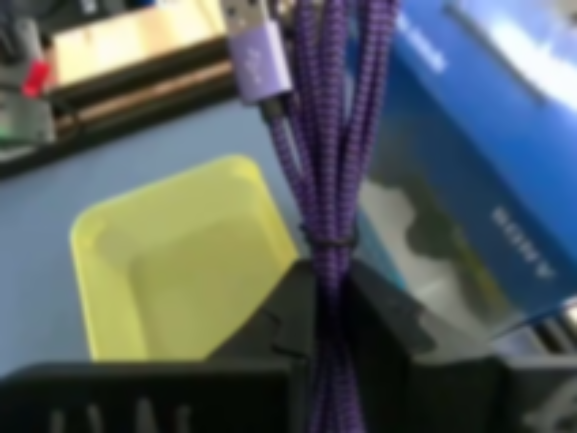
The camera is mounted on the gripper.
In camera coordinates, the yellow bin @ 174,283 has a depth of 278 mm.
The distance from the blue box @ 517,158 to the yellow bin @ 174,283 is 234 mm.
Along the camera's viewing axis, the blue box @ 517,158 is 104 mm out.
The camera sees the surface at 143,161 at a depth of 326 mm.
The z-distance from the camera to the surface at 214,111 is 344 mm.
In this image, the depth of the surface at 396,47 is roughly 128 mm.
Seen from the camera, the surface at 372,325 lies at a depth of 75 mm.
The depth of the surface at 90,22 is 414 mm.
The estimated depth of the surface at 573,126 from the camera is 103 mm.
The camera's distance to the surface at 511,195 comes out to 105 mm.
